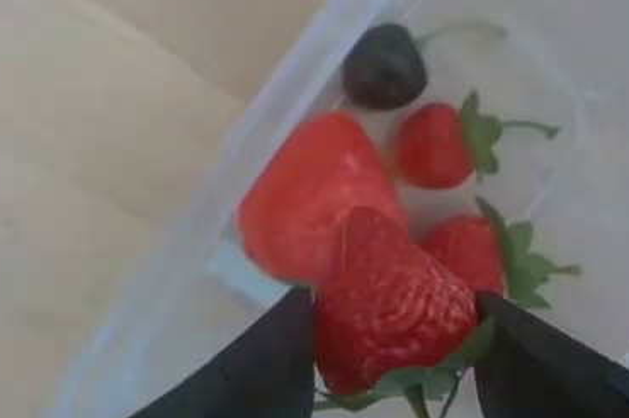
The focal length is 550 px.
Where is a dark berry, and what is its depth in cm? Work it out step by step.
Position in the image: (385, 67)
Opposite edges: (342, 82), (421, 55)
Size in pixels = sqrt((421 - 342)**2 + (82 - 55)**2) = 83 px
True size ~ 2.5 cm
Depth = focal length * true size / size in pixels = 550 * 2.5 / 83 = 16.6 cm
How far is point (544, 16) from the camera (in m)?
0.186
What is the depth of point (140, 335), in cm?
17.8
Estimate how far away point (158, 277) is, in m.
0.176
